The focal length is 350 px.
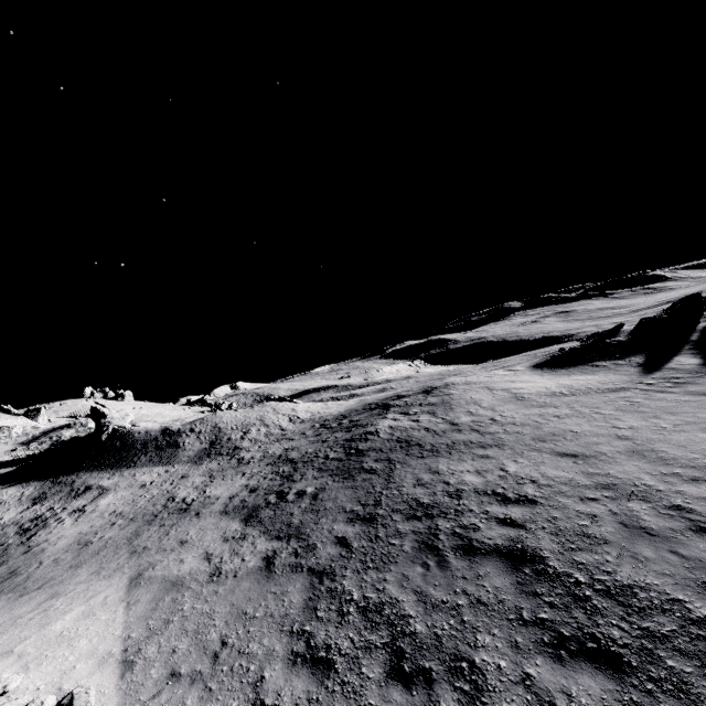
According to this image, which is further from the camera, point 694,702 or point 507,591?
point 507,591

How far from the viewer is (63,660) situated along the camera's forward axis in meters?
7.06

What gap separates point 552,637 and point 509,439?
27.5ft

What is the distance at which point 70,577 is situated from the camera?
1126cm

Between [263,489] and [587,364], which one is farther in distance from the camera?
[587,364]

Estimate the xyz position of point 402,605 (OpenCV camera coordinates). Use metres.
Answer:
(0.91, 4.68, 6.55)

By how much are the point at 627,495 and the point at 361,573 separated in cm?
627

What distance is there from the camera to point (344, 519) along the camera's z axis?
401 inches

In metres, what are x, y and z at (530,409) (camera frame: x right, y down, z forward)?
(8.15, 2.62, 16.25)

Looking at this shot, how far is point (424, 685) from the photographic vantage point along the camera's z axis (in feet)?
16.5

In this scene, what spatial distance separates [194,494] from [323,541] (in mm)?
11113

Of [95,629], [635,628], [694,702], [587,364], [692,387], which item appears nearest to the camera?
[694,702]

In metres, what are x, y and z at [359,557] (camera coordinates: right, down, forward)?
(0.14, 4.78, 8.25)

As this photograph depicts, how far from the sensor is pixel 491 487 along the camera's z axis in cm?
991

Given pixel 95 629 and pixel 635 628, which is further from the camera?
pixel 95 629

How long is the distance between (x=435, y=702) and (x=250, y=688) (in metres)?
2.98

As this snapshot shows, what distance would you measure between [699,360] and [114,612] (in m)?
27.3

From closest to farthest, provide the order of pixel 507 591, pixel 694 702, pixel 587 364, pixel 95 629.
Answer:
pixel 694 702
pixel 507 591
pixel 95 629
pixel 587 364

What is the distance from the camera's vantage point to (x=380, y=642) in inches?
233

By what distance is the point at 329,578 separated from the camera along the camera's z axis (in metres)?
7.82

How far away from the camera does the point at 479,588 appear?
644 centimetres

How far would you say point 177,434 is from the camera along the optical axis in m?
31.5

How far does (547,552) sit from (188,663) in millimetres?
7080
